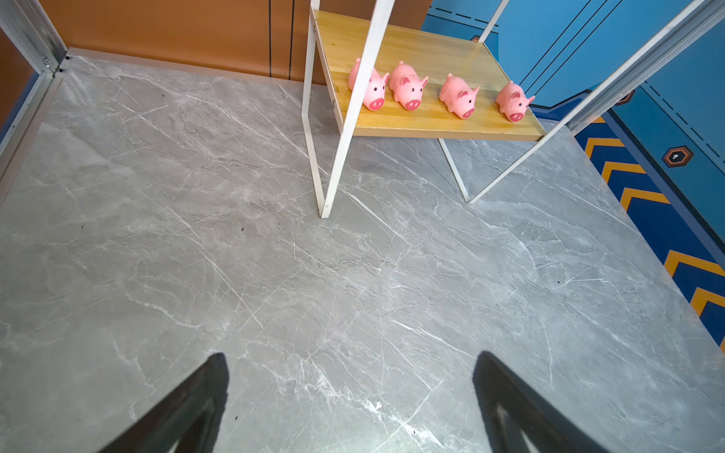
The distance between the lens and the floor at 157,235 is 31 centimeters.
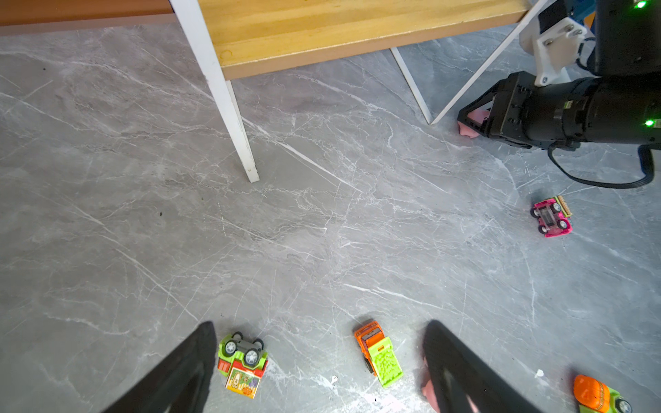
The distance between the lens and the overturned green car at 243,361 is 22 centimeters.
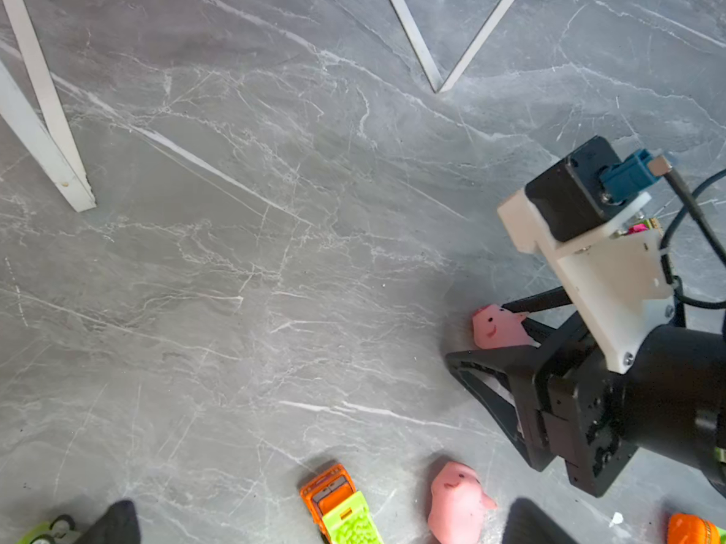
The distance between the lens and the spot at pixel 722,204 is 43 centimeters.
